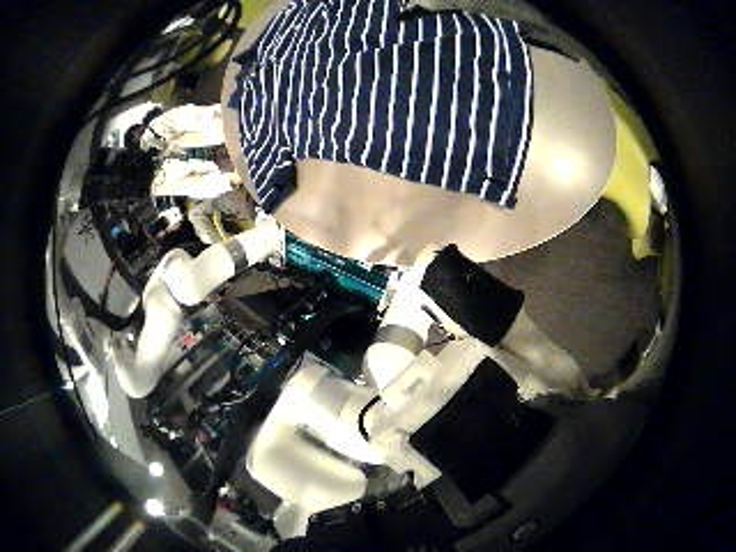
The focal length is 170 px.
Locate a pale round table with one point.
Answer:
(564, 150)

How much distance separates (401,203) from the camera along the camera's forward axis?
0.831 feet

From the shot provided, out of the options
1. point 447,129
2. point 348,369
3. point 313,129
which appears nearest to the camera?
point 447,129

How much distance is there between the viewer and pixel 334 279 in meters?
0.49

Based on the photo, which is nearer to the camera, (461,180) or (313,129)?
(461,180)

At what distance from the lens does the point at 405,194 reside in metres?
0.24

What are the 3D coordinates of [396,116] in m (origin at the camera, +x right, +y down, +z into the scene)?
(0.049, -0.215, 0.185)

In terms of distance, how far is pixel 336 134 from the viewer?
0.23 meters

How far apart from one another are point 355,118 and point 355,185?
108mm

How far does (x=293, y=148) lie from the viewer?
0.892 ft

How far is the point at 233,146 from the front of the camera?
12.83 inches

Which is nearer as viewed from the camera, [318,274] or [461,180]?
[461,180]

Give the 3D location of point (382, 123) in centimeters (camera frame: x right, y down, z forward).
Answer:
(3.1, -21.2, 19.9)

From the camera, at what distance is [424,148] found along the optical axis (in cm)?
19.5

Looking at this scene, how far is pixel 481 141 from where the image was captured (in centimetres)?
15.7

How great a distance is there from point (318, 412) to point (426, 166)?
35.4 cm

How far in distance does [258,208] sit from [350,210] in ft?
1.15

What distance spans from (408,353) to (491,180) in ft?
0.90
